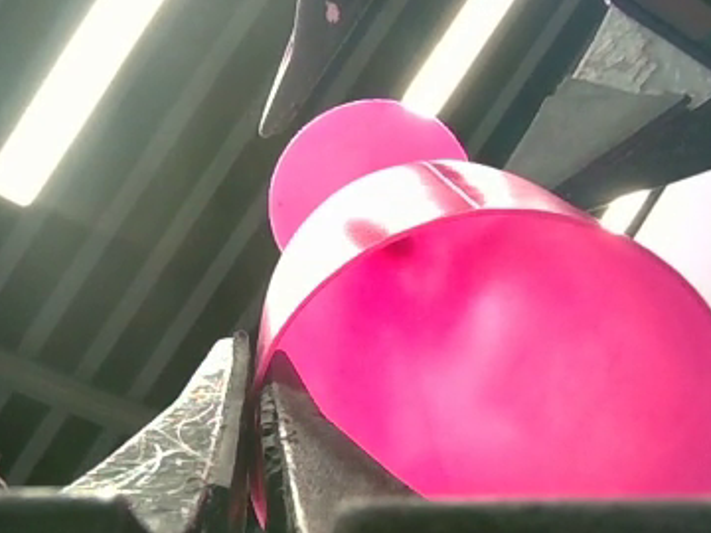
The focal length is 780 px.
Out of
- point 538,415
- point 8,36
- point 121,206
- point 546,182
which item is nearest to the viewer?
point 538,415

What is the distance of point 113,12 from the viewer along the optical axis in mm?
1529

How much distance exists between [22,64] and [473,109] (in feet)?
4.14

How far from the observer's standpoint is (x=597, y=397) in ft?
0.53

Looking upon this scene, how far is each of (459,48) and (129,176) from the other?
94.9 cm

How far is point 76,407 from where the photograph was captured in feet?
5.62

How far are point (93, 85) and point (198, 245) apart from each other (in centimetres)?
46.8

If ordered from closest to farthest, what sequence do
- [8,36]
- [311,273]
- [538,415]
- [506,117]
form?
[311,273] < [538,415] < [8,36] < [506,117]

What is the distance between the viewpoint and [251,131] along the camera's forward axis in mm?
1821

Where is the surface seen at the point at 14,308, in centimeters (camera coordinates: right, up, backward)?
(-76.0, -9.5, -165.3)

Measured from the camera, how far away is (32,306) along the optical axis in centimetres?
167.1

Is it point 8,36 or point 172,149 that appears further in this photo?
point 172,149

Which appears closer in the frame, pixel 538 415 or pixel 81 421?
pixel 538 415

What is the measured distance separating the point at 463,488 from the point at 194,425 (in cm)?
8.4

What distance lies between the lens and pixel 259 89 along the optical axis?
1811 mm

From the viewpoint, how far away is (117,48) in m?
1.55

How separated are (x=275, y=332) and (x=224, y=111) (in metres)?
1.72

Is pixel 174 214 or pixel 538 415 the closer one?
pixel 538 415

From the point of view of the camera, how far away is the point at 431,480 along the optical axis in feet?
0.56

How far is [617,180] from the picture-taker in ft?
0.68

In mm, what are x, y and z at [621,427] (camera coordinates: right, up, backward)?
(51, -31, -157)

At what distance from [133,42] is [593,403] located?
1.58m

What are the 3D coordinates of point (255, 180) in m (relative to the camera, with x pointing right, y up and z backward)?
(-0.244, 0.208, -1.866)
